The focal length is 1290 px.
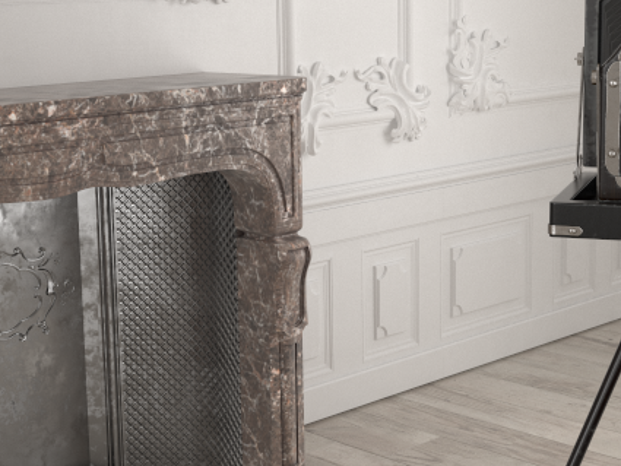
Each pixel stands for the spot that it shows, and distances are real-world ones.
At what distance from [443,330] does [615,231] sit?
7.20 ft

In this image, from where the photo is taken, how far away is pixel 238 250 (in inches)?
148

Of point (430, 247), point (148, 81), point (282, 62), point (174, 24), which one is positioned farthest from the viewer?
point (430, 247)

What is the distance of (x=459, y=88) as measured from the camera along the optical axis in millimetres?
4837

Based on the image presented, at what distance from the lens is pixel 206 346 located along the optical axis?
3.90 metres

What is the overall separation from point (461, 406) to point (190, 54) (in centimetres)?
165

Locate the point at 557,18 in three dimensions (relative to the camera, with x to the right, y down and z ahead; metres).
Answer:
(0.99, -0.87, 5.27)

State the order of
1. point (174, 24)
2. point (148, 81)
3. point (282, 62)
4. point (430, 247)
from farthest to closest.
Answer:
point (430, 247) → point (282, 62) → point (174, 24) → point (148, 81)

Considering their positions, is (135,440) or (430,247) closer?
(135,440)

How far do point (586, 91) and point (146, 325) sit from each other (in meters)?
1.50

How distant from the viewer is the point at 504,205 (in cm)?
512

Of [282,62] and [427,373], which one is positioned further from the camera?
[427,373]

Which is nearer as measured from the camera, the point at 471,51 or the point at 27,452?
the point at 27,452

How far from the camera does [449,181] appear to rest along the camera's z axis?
15.9 ft

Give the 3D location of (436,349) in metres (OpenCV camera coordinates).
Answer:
(0.47, 0.44, 4.93)

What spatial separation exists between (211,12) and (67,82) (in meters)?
0.57

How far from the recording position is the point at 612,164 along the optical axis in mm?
2798

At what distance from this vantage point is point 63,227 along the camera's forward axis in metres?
3.81

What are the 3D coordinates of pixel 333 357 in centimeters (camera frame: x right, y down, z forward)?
(8, 43, 454)

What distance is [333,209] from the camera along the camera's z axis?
175 inches

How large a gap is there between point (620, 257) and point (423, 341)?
1344 mm

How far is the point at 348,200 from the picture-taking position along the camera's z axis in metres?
4.47

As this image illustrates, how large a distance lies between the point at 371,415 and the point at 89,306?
3.92ft
